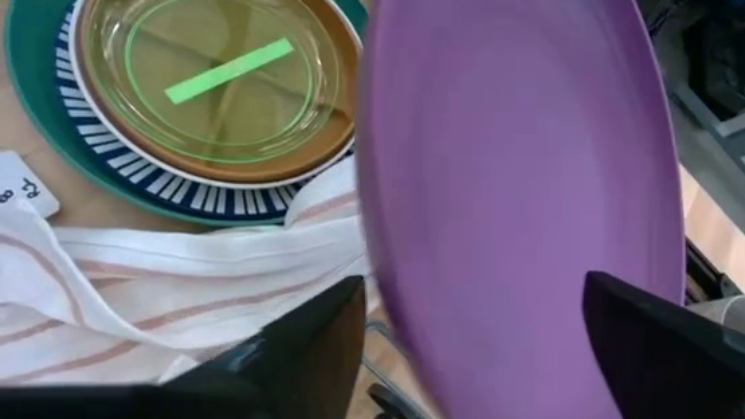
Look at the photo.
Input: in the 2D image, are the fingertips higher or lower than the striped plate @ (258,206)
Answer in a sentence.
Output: In the 2D image, the fingertips appear lower than the striped plate @ (258,206).
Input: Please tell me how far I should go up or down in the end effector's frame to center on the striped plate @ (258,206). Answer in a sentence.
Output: The up/down move of the end effector in its own frame that lines it up with the striped plate @ (258,206) is 3.7 cm down.
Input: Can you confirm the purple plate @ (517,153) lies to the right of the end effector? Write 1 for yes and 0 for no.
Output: 1
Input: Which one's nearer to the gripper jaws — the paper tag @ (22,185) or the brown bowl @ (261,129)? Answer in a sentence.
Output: It's the brown bowl that's closer.
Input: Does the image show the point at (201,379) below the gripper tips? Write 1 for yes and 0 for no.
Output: 1.
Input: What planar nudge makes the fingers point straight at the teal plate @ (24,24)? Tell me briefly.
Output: Roughly 25.4 cm to the left and 7.7 cm up.
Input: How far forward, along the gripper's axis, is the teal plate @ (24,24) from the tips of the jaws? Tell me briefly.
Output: 19.0 cm ahead.
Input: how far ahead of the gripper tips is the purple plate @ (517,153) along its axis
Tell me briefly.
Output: Approximately 6.3 cm.
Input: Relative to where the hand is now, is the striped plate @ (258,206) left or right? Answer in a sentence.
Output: The answer is left.
